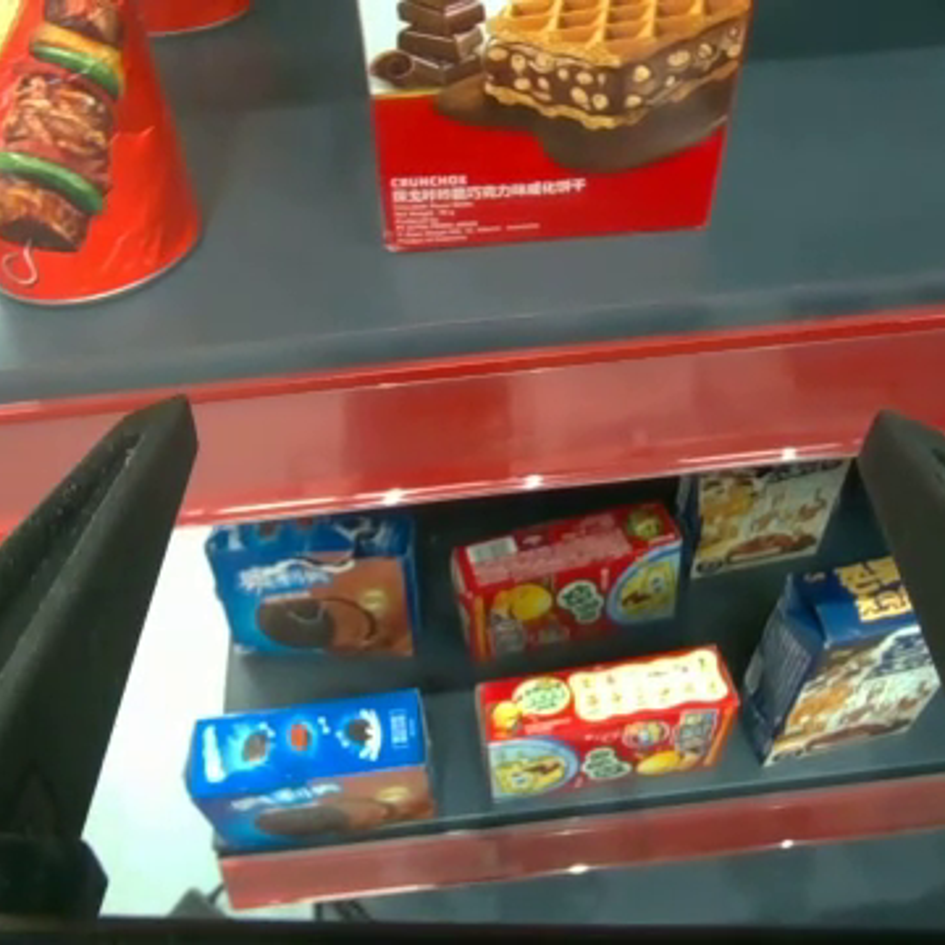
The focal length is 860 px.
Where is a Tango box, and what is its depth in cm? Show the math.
Position in the image: (549, 101)
Opposite edges: (374, 124), (725, 124)
Span in the image = 725 − 374 = 351 px
Real span ≈ 9.6 cm
Distance from the camera = focal length × real span / span in the image = 860 × 9.6 / 351 = 23.5 cm
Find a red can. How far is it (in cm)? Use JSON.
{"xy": [14, 80], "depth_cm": 20.8}
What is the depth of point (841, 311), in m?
0.239
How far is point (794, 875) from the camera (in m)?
0.571
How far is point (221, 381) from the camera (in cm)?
23.4
